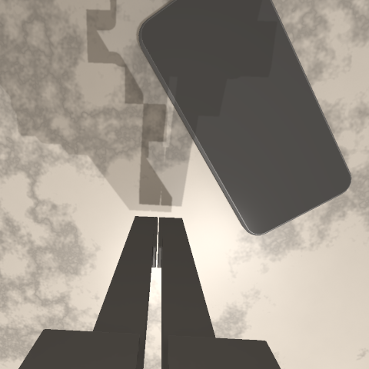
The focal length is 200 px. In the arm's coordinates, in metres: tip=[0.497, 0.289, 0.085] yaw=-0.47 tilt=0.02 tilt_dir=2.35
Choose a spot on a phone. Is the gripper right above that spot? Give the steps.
Phone: at (247, 107)
Where the gripper would land: (159, 215)
Error right in the picture ≈ 0.053 m
Error up in the picture ≈ 0.077 m
Picture right, in the arm's axes = (cos(yaw), sin(yaw)) = (cos(-0.47), sin(-0.47)) = (0.892, -0.453)
Picture up, in the arm's axes = (-sin(yaw), cos(yaw)) = (0.453, 0.892)
Move = error right * picture right + error up * picture up = 0.053 * (0.892, -0.453) + 0.077 * (0.453, 0.892) = (0.082, 0.045) m
Goal = tip + move = (0.497, 0.289) + (0.082, 0.045) = (0.579, 0.334) m
Distance to move = sqrt(0.082^2 + 0.045^2) = 0.094 m
Lined up (within 0.02 m)? 0.094 >= 0.02, so no
